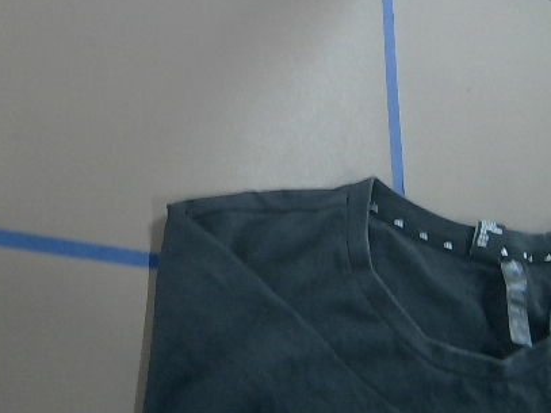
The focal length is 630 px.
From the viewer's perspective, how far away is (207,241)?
0.378 m

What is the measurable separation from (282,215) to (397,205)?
0.273 feet

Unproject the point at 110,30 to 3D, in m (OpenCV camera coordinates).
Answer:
(-0.115, -0.122, 0.430)

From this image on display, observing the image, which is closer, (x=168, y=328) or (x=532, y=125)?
(x=168, y=328)

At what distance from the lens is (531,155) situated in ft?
1.593

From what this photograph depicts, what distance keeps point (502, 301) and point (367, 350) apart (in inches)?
4.22

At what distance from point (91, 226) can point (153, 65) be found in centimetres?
12.6

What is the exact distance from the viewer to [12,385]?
1.059 ft

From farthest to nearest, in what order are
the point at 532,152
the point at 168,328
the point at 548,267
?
the point at 532,152 → the point at 548,267 → the point at 168,328

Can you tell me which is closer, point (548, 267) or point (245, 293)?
point (245, 293)

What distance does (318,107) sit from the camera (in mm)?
450

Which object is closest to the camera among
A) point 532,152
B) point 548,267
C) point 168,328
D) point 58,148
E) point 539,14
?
point 168,328

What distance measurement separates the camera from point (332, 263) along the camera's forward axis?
0.395 metres

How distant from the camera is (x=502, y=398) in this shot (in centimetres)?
39.0

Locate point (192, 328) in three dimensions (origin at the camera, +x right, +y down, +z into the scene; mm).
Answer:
(-46, 68, 355)

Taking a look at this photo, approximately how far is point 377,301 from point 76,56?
0.252m

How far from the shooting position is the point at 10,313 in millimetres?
336

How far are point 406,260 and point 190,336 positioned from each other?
5.90 inches

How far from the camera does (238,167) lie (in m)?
0.413

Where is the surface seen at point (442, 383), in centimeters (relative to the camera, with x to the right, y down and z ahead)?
(9.9, 10.5, 38.1)

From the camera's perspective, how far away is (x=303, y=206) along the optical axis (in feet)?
1.333

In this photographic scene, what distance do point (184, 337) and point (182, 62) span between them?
0.192 meters
